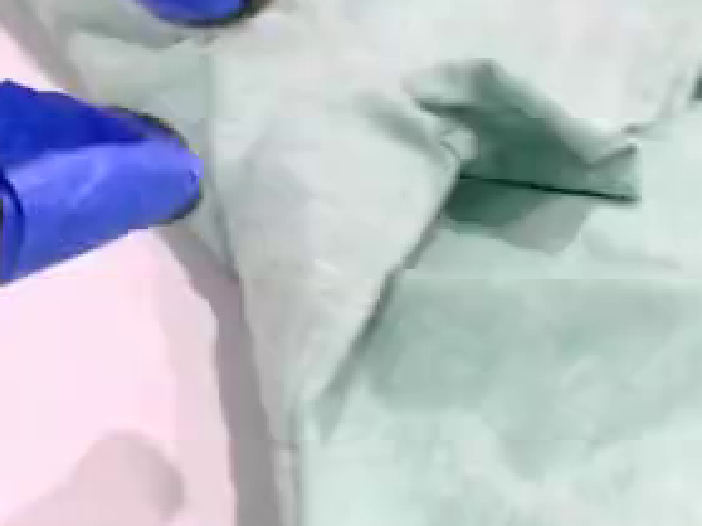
* **camera depth of the shirt located at <693, 353>:** 14.3 cm
* **camera depth of the point at <617, 79>:** 18.4 cm
* **camera depth of the point at <642, 247>:** 16.7 cm
* **camera depth of the point at <227, 476>:** 14.0 cm
* **camera depth of the point at <698, 117>:** 19.1 cm
* **camera depth of the point at <154, 522>:** 13.5 cm
